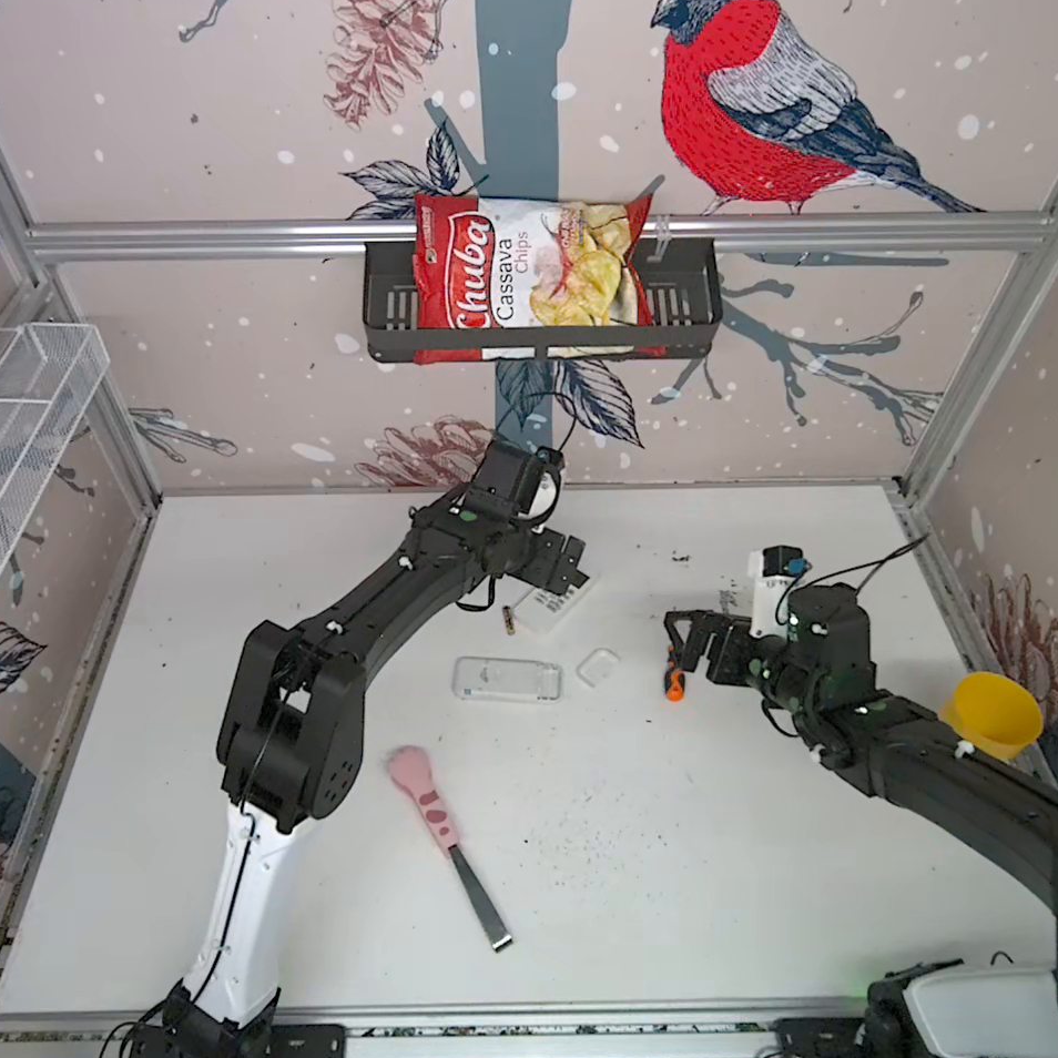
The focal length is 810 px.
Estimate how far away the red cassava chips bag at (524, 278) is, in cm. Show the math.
Opposite edges: (410, 278), (637, 278)
Physical size ~ 25.0 cm
Size in the image = 637 - 410 = 227 px
Depth = focal length * physical size / size in the image = 810 * 25.0 / 227 = 89.2 cm
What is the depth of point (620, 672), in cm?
103.1
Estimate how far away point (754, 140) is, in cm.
90.0
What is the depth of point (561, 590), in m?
0.898
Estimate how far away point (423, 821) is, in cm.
88.5
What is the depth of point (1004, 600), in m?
1.068
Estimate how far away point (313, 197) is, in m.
0.947
